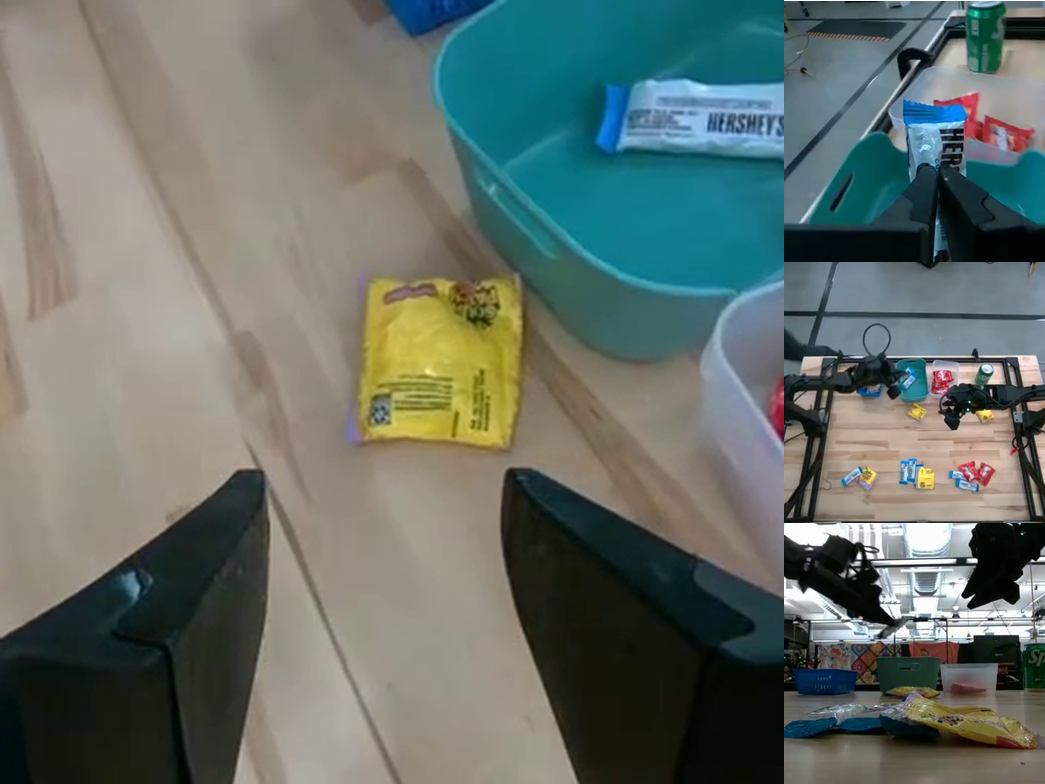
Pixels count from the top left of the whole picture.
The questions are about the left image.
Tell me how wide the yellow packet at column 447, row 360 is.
Around 2.6 inches, I'd say.

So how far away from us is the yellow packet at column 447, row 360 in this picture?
Depth: 11.0 inches.

